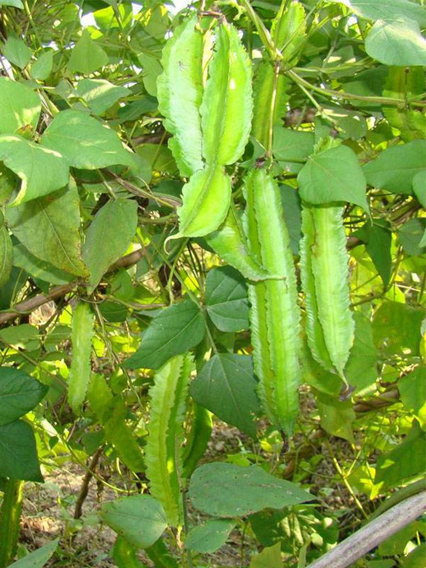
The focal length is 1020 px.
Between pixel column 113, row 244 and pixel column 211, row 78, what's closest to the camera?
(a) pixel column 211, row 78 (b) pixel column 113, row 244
(a)

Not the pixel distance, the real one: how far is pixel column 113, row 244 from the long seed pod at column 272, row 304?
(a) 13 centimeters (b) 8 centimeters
(a)

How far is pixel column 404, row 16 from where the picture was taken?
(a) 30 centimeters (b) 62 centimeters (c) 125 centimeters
(b)

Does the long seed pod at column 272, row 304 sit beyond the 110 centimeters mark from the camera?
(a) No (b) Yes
(a)

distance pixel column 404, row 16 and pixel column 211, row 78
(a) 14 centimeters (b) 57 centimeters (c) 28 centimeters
(a)

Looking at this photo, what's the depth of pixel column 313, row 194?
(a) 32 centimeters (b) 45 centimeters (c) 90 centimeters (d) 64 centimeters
(d)

